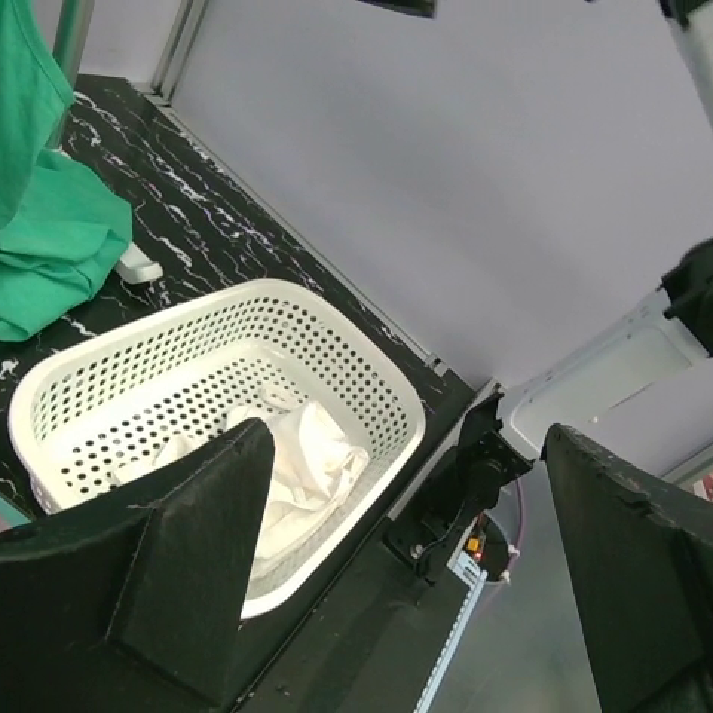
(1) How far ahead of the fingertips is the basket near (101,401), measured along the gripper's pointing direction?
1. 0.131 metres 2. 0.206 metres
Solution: 2
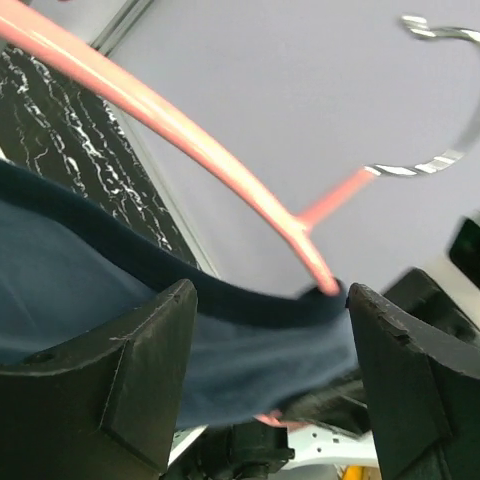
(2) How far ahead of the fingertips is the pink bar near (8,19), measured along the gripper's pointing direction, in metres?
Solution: 0.006 metres
